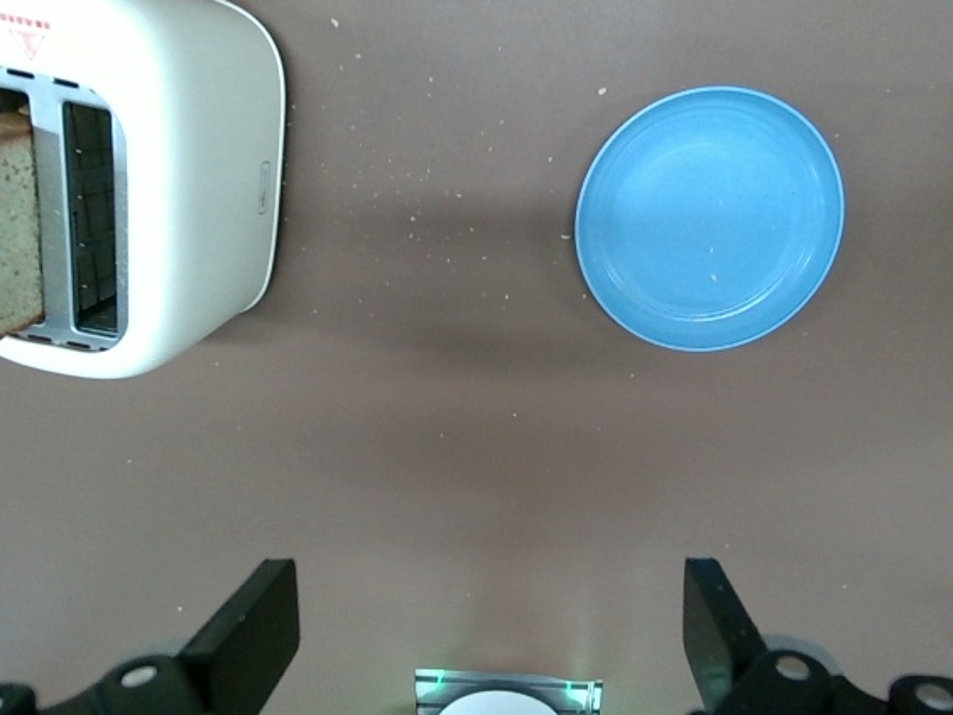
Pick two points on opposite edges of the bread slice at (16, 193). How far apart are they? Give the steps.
True size ≈ 11.4 cm
Edges: (16, 114), (16, 330)
Apparent size = 330 − 114 = 216 px
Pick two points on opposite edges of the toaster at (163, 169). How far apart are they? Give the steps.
True size ≈ 15.5 cm
Edges: (36, 169), (281, 169)
Apparent size = 281 − 36 = 245 px
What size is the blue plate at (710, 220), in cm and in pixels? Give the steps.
True size ≈ 19.7 cm
Edges: (612, 316), (806, 121)
Apparent size = √((806 − 612)² + (316 − 121)²) = 275 px
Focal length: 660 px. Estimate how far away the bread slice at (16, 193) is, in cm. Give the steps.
Depth = focal length × true size ÷ apparent size = 660 × 11.4 ÷ 216 = 34.8 cm
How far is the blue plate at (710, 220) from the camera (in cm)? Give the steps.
Depth = focal length × true size ÷ apparent size = 660 × 19.7 ÷ 275 = 47.3 cm
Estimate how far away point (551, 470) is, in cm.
58.9
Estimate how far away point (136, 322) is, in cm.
37.0
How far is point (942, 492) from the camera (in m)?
0.59
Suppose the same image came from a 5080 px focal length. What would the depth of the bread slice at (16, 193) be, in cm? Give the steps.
Depth = focal length × true size ÷ apparent size = 5080 × 11.4 ÷ 216 = 268.1 cm
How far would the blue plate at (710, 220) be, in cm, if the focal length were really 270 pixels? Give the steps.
Depth = focal length × true size ÷ apparent size = 270 × 19.7 ÷ 275 = 19.3 cm
